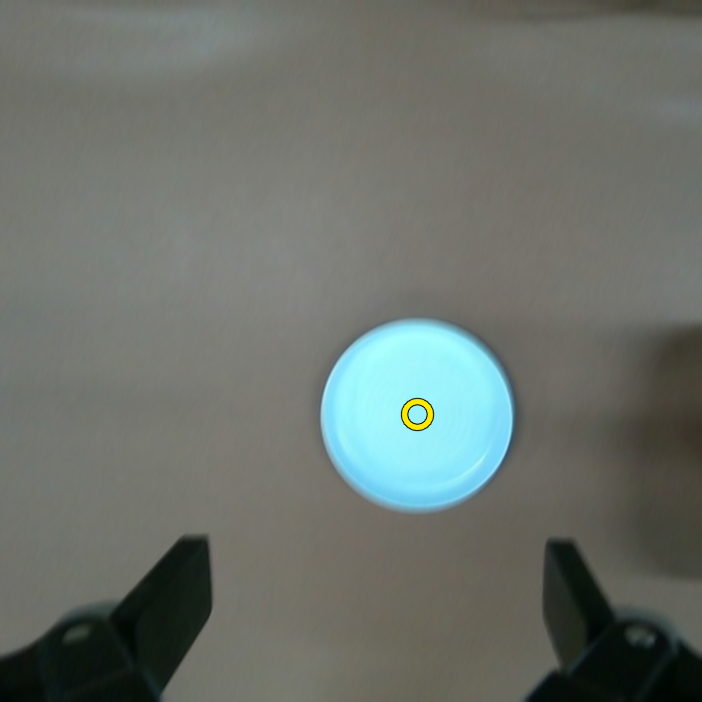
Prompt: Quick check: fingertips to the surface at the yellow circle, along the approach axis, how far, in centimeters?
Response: approximately 39.8 cm

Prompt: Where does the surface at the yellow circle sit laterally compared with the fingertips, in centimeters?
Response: 1.4 cm to the right

